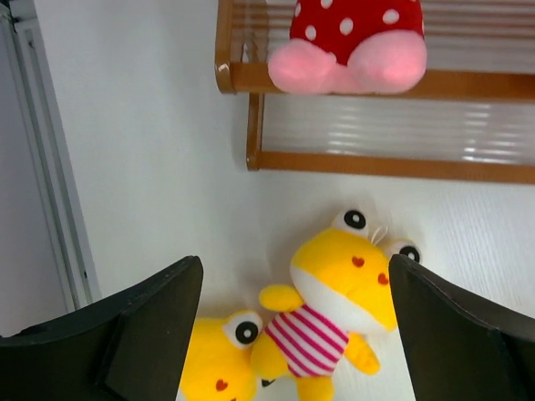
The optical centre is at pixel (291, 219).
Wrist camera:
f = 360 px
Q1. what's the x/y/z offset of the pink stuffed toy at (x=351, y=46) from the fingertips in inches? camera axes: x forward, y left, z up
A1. (1.9, -1.3, 4.6)

